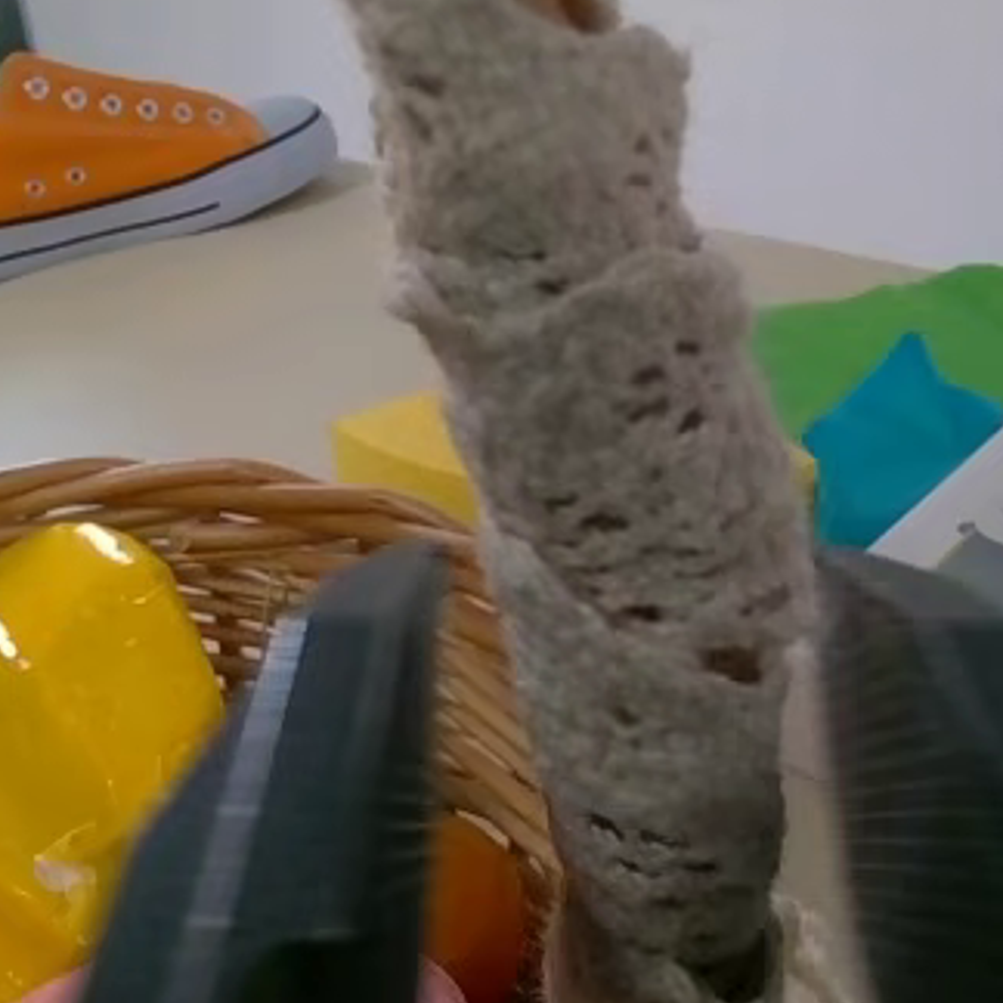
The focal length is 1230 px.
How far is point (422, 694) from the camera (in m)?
0.08
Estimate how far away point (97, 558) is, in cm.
19.1
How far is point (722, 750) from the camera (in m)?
0.07
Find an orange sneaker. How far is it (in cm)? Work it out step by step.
Pixel: (78, 162)
Endpoints: (34, 57), (84, 252)
Size in pixels = √((84 − 34)² + (252 − 57)²) = 201 px
Physical size ≈ 10.0 cm
Distance = focal length × physical size / size in pixels = 1230 × 10.0 / 201 = 61.2 cm
